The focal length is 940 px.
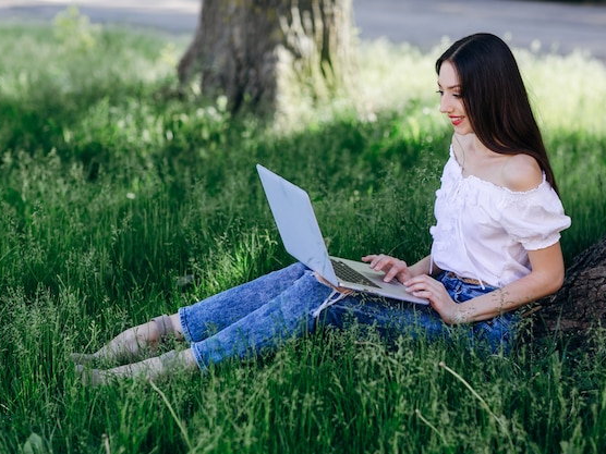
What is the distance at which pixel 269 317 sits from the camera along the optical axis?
9.81 ft

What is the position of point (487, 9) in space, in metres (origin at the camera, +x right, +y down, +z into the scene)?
(3.04, -3.59, 15.44)

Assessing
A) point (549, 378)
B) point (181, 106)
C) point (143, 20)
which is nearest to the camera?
point (549, 378)

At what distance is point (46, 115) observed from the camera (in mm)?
6295

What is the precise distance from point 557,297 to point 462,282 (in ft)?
1.21

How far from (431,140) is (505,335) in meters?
2.71

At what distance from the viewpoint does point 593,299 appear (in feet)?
10.4

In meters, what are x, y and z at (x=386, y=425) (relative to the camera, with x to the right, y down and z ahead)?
(0.23, 0.54, 2.55)

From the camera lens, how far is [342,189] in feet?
15.2

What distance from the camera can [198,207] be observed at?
14.3ft

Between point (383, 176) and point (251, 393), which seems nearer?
point (251, 393)

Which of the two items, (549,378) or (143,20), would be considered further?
(143,20)

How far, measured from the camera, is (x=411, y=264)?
3.84 metres

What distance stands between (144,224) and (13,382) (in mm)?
1355

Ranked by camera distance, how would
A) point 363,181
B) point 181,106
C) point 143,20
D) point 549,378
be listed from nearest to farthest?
point 549,378, point 363,181, point 181,106, point 143,20

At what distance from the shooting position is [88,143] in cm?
569

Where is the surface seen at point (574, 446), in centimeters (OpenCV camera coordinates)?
(71, 58, 246)

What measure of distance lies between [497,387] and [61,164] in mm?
3498

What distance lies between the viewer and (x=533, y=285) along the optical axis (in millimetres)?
2932

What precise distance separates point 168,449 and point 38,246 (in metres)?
1.46

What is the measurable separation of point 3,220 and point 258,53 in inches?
106

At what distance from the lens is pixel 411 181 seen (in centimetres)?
467
